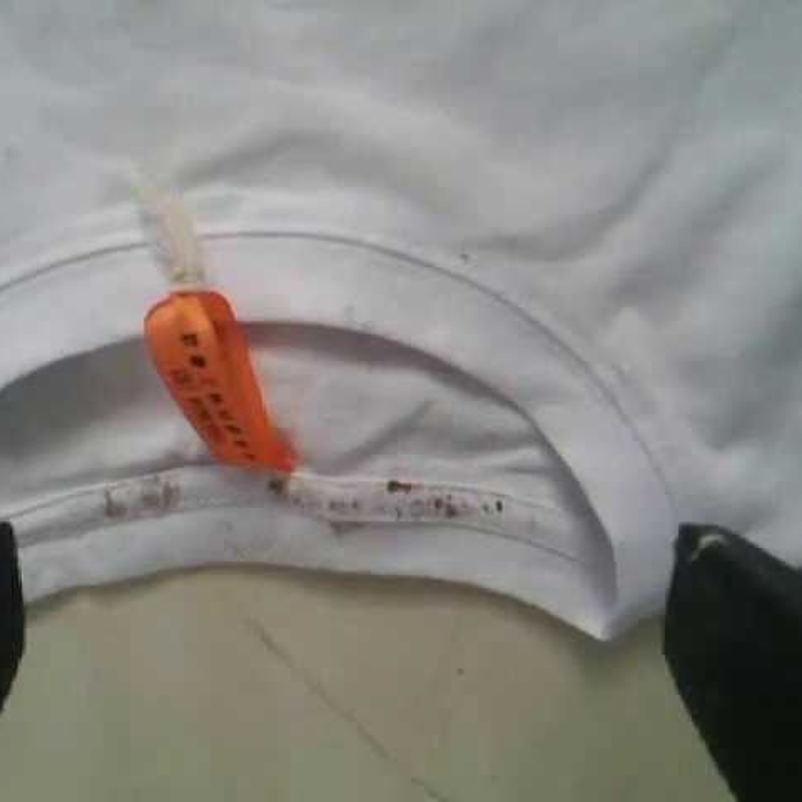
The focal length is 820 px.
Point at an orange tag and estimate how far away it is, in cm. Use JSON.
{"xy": [197, 343], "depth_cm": 15.2}
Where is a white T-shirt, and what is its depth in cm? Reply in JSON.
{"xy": [542, 254], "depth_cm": 17.1}
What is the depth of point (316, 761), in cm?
21.2
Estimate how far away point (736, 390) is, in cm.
18.1
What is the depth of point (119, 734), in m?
0.209
